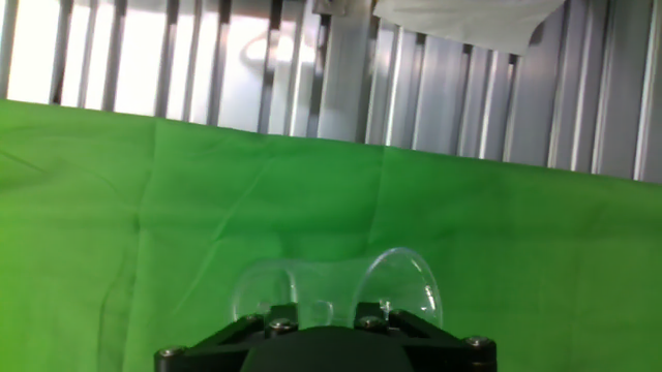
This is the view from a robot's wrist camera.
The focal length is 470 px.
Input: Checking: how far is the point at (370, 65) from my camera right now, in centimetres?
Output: 37.7 centimetres
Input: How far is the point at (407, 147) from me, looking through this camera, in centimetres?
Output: 38.0 centimetres
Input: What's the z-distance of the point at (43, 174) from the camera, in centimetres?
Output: 35.2 centimetres
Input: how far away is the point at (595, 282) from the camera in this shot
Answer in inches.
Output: 15.4 inches
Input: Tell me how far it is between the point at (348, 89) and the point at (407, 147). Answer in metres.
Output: 0.067 metres
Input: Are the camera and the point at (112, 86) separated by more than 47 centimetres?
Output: no
